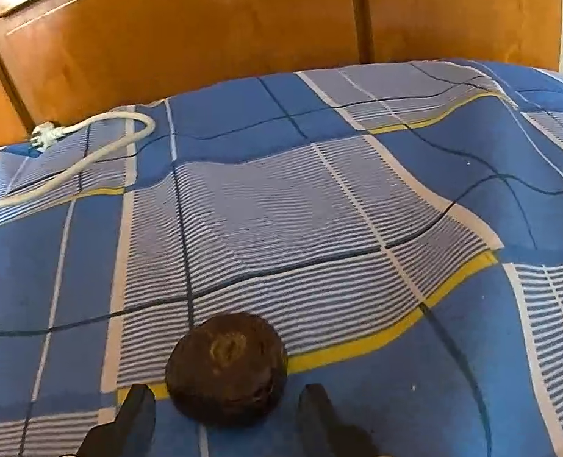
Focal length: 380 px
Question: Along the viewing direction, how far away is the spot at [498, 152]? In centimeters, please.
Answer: About 22.4 cm.

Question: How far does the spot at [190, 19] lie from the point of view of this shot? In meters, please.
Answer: About 0.330 m.

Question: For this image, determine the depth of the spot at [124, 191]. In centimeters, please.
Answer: About 23.7 cm.

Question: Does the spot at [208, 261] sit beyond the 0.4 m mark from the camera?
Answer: No.

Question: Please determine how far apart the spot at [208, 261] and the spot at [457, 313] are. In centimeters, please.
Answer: About 11.6 cm.

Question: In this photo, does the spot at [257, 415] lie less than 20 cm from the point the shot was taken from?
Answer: Yes.

